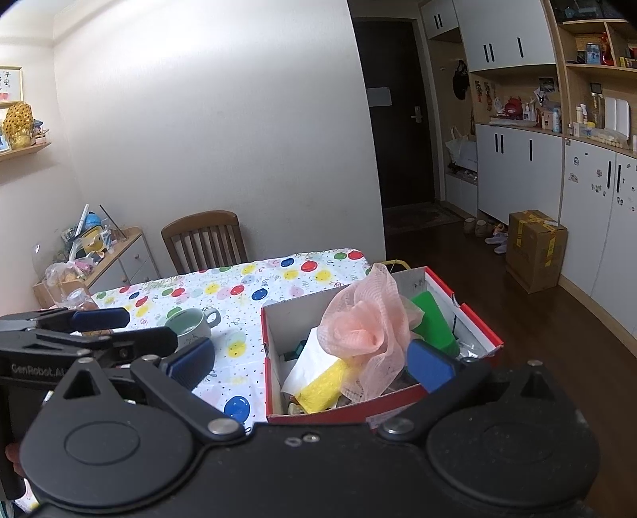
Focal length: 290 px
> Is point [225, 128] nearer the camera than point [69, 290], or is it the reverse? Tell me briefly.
Looks like point [69, 290].
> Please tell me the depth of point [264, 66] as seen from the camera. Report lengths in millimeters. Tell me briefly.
About 1124 millimeters from the camera.
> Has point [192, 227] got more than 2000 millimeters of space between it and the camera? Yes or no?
No.
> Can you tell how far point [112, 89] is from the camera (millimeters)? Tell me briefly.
Approximately 1043 millimeters.
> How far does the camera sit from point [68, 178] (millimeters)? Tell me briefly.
About 1152 millimeters.
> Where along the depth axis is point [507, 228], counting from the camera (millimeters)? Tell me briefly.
2093 millimeters, roughly.
